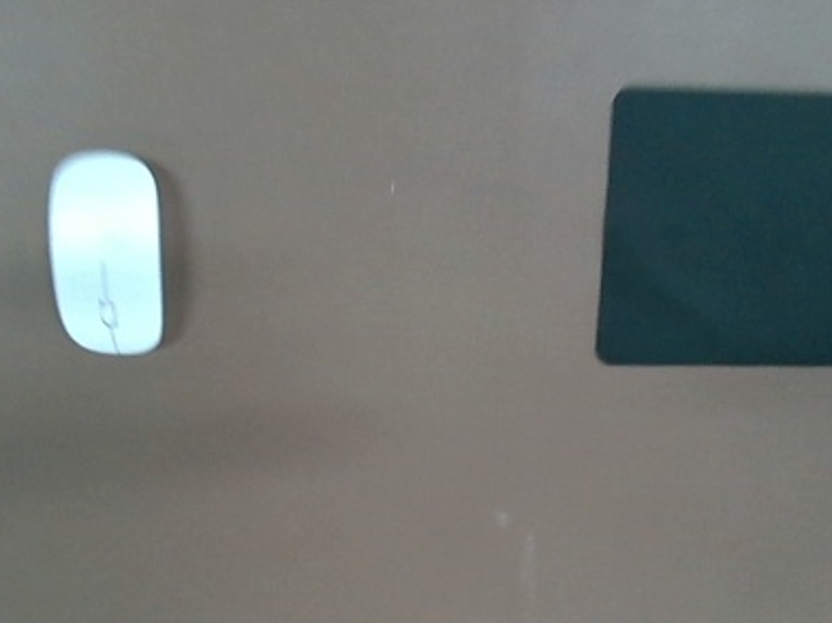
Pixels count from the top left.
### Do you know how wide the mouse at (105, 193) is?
2.4 inches.

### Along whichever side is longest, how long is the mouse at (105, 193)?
4.5 inches.

